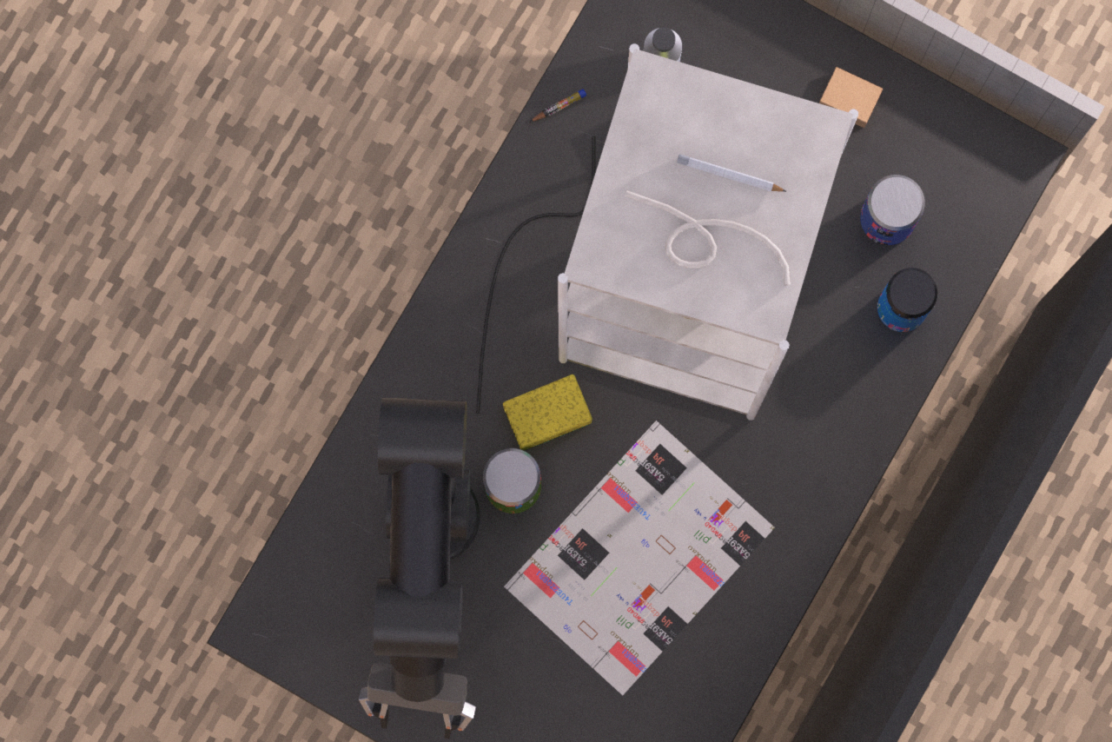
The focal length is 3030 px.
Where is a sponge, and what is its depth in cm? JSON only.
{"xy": [547, 413], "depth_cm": 396.0}
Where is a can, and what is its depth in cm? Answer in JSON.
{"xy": [907, 300], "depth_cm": 389.6}
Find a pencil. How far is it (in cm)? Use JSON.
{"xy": [560, 105], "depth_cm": 404.9}
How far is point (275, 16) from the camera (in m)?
5.05
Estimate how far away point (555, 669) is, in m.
3.95
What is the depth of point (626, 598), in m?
3.96
